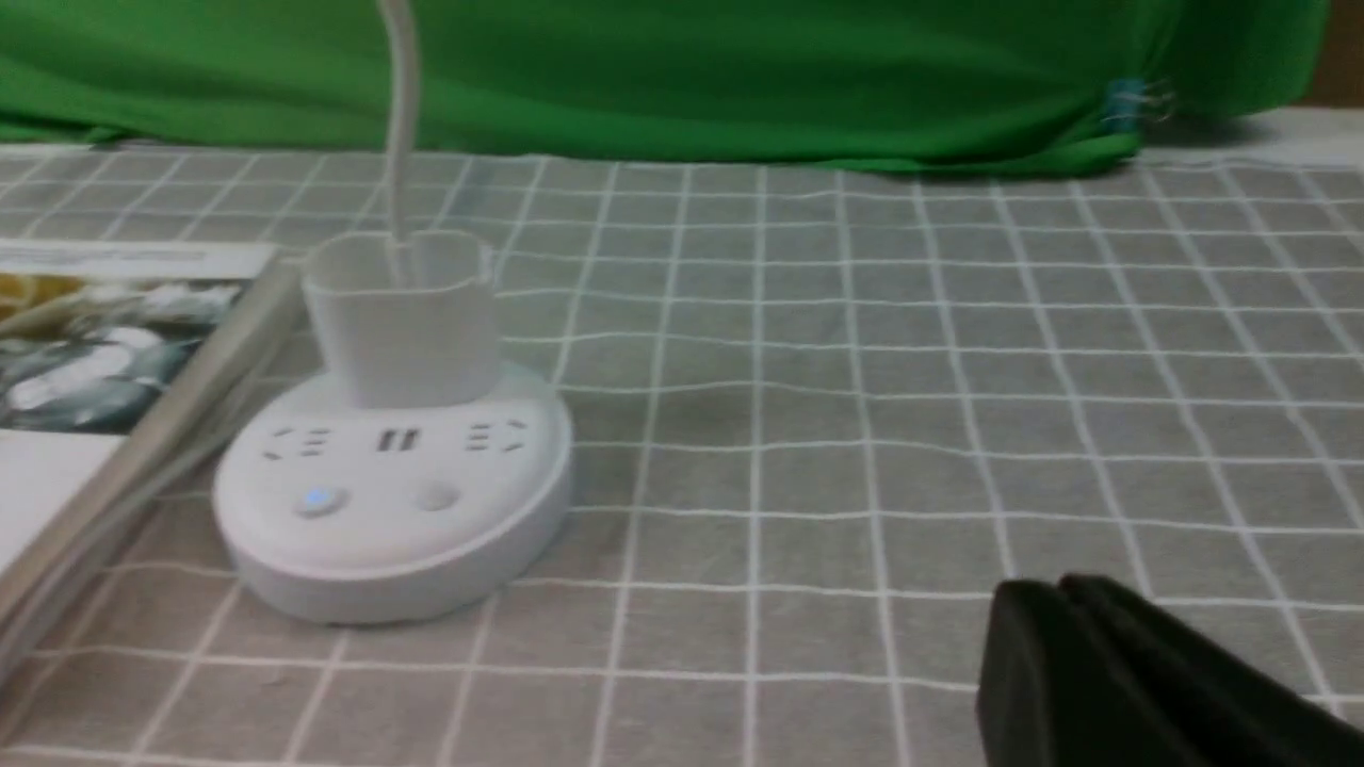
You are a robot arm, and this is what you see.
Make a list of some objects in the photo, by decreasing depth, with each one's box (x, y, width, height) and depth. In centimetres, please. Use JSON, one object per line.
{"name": "green cloth", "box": [1164, 0, 167, 118], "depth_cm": 61.8}
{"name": "green cloth", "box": [0, 0, 1328, 175], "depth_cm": 60.3}
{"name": "white round electronic device", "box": [213, 362, 359, 262], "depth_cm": 34.8}

